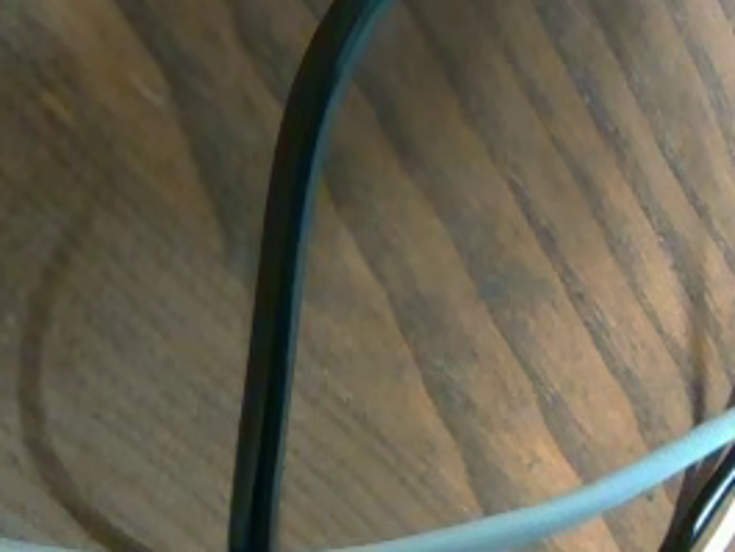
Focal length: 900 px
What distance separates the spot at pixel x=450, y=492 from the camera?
0.168 metres
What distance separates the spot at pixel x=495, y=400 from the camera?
0.167 metres
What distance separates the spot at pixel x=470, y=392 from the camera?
0.164 metres
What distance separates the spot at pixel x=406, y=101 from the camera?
0.142 metres
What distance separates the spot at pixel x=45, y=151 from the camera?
0.117 metres
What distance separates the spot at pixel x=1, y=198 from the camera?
0.115 metres
